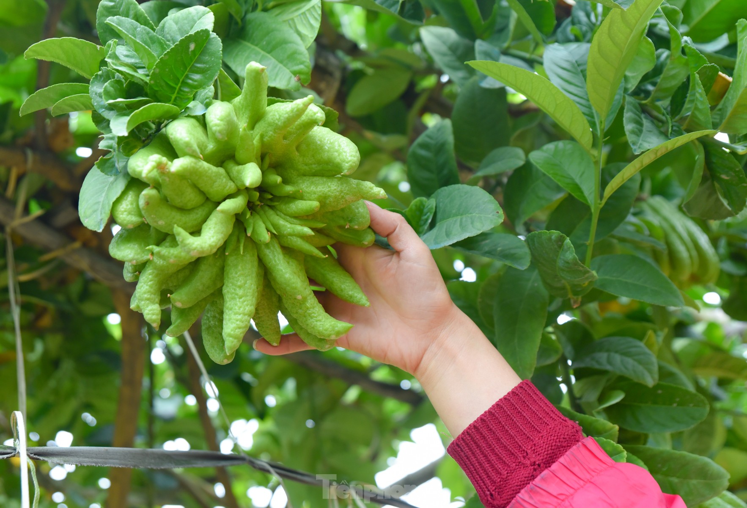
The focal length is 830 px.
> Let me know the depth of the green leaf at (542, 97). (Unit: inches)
Close to 24.8 inches.
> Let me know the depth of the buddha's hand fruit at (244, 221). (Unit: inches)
Close to 21.8 inches.
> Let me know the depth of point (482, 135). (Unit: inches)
Close to 31.5 inches.
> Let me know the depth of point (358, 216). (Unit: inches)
Close to 23.1 inches.
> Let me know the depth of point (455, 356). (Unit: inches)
Close to 25.6 inches.
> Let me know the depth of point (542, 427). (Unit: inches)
Close to 24.1 inches.
